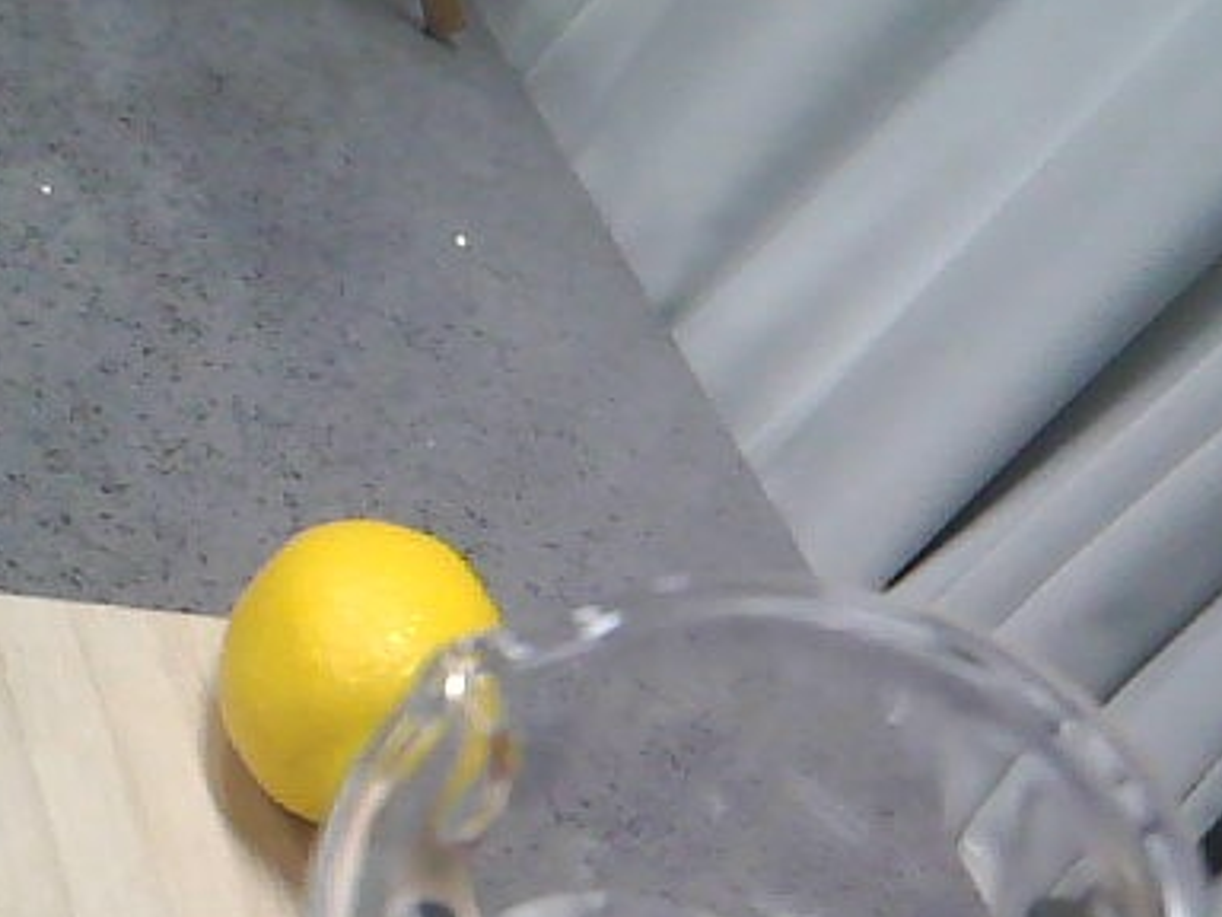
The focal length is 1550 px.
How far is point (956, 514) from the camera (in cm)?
70.7
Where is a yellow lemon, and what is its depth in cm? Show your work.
Position in the image: (351, 663)
Endpoints: (239, 757), (435, 535)
Size in the image = √((435 - 239)² + (757 - 535)²) = 296 px
Actual size ≈ 6.7 cm
Depth = focal length · actual size / size in the image = 1550 · 6.7 / 296 = 35.1 cm
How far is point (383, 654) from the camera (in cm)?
33.7
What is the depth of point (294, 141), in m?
0.64
